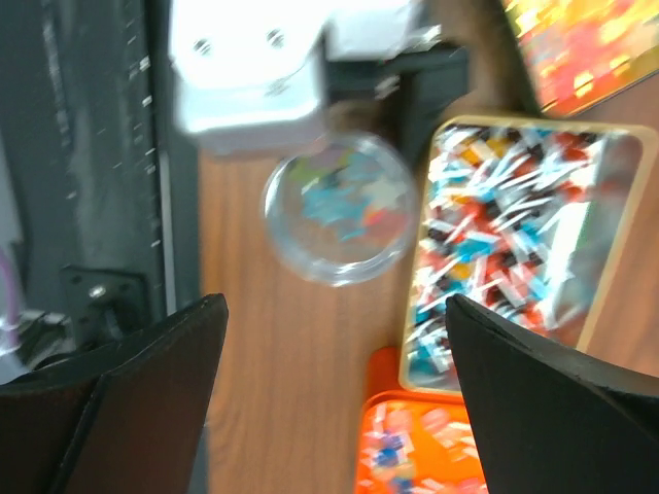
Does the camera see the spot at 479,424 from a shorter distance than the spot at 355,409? Yes
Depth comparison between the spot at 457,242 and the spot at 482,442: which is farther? The spot at 457,242
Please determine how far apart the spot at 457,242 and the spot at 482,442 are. About 19 cm
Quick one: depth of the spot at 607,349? About 32 cm
